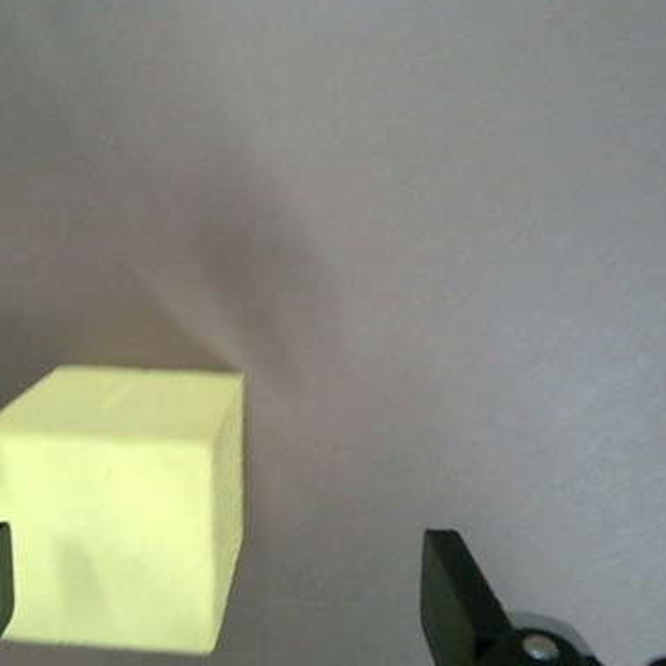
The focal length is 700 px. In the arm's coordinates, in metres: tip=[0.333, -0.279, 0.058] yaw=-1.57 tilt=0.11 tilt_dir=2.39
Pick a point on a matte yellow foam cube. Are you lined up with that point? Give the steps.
Matte yellow foam cube: pixel (110, 467)
Going straight down, the gripper lands at: (227, 527)
Gap right in the image: about -0.028 m
Gap up in the image: about 0.018 m
Image right, in the arm's axes = (cos(yaw), sin(yaw)) = (cos(-1.57), sin(-1.57)) = (0.001, -1.000)
Image up, in the arm's axes = (-sin(yaw), cos(yaw)) = (1.000, 0.001)
Move = gap right * image right + gap up * image up = -0.028 * (0.001, -1.000) + 0.018 * (1.000, 0.001) = (0.018, 0.028) m
Goal = tip + move = (0.333, -0.279) + (0.018, 0.028) = (0.351, -0.251) m
Length of the move = sqrt(0.018^2 + 0.028^2) = 0.033 m
Lined up (within 0.02 m)? 0.033 >= 0.02, so no
